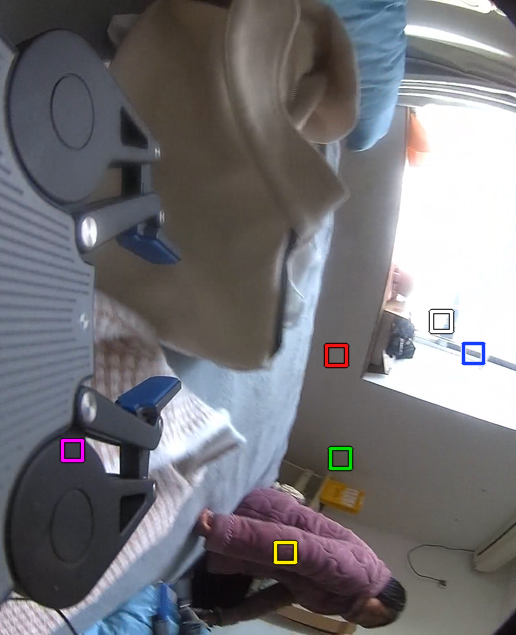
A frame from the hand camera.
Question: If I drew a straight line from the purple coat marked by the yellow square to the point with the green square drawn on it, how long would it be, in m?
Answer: 1.21 metres

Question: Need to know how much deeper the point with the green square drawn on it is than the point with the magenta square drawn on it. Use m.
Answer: 1.56 metres

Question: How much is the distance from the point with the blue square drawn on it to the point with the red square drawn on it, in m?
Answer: 1.13 metres

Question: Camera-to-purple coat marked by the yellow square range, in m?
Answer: 0.55 metres

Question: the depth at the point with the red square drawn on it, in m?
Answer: 1.49 metres

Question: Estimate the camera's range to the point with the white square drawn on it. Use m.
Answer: 1.68 metres

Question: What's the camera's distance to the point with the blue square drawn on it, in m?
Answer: 1.61 metres

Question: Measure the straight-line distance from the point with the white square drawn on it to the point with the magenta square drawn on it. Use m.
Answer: 2.13 metres

